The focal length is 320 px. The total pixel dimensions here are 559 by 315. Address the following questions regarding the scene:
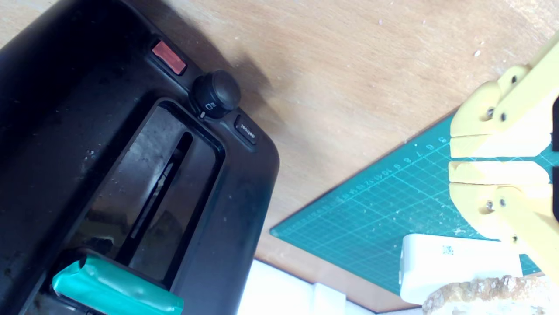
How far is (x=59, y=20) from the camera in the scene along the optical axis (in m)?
0.23

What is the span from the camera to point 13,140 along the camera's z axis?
7.10 inches

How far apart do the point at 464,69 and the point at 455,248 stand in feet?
0.93

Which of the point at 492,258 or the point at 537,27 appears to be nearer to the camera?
the point at 537,27

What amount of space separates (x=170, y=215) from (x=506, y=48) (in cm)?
28.6

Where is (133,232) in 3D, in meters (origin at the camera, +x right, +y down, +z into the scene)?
(-0.092, 0.044, 0.216)

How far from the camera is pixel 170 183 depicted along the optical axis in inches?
9.66

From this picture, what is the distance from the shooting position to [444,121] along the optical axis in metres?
0.31

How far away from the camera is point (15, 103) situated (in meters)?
0.19

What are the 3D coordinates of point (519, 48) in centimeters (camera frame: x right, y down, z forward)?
(19.0, -9.0, 24.4)

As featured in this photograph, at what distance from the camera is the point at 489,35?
0.24 metres

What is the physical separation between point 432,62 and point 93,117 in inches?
10.40

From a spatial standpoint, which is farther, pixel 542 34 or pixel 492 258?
pixel 492 258

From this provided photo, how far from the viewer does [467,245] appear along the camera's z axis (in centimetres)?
44.9

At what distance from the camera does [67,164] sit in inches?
7.69

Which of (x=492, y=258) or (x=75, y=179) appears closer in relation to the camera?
(x=75, y=179)

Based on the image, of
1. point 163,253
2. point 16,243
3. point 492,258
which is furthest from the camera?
point 492,258

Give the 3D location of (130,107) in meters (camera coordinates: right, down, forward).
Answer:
(-0.102, -0.043, 0.234)

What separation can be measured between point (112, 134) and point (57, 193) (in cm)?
5.2

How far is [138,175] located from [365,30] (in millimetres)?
209

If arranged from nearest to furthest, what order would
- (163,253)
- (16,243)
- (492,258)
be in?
(16,243) → (163,253) → (492,258)

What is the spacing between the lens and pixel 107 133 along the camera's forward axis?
0.22 meters

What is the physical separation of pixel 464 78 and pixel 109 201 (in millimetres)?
292
